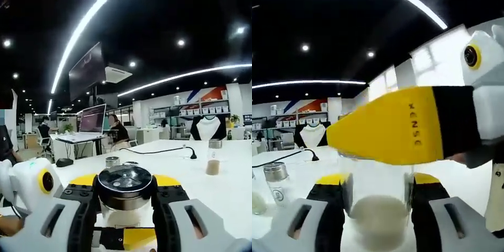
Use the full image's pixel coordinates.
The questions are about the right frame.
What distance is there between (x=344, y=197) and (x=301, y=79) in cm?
465.7

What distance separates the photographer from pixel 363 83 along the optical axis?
429.7cm

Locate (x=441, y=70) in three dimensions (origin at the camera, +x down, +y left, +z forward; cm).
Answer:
(-118.5, -137.3, 198.6)

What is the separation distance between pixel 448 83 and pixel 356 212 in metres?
2.55

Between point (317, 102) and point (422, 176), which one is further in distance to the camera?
point (317, 102)

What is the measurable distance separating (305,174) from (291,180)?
0.07 meters

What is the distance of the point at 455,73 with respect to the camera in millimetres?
1741

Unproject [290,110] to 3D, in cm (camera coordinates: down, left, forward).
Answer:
(-66.3, 402.0, 414.6)

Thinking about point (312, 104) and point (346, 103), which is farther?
point (346, 103)

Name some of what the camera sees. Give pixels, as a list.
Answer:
- seasoning bottle (377,223)

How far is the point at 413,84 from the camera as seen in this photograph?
2.69 meters

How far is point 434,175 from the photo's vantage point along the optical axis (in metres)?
0.24

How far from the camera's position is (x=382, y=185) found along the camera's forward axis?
0.07 metres

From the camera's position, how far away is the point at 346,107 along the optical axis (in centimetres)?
560.8

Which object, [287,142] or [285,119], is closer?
[287,142]

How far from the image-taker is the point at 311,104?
185.55 inches

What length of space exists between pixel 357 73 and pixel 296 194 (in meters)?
4.36

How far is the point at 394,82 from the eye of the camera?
3.31 m
